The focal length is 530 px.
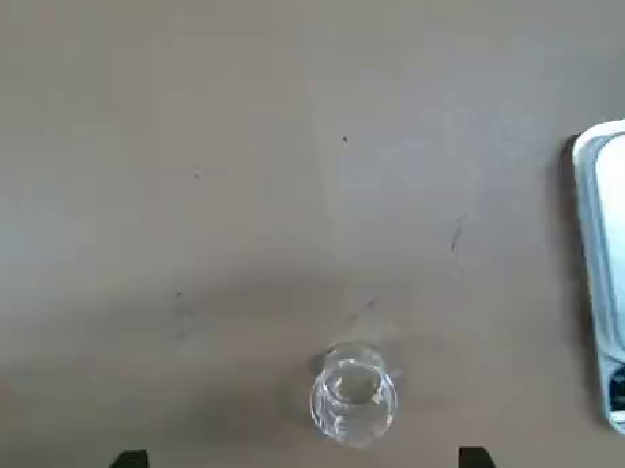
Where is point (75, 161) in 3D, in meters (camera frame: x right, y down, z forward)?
(-0.161, -0.049, 0.370)

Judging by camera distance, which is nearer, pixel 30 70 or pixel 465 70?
pixel 465 70

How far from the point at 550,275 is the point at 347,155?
0.516ft

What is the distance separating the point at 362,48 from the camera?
35.0cm

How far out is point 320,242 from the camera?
1.171 ft

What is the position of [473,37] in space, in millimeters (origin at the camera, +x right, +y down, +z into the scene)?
(104, -127, 344)

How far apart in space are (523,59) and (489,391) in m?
0.222

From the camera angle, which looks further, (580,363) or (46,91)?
(46,91)

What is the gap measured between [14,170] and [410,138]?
27.1 centimetres

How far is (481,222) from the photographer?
13.65 inches

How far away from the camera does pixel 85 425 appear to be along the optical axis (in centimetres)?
37.6

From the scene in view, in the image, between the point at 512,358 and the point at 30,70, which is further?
the point at 30,70

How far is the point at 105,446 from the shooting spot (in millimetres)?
375

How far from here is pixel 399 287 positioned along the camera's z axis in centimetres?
35.3

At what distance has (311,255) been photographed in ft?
1.174

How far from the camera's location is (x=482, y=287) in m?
0.348

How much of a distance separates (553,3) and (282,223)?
0.225 meters
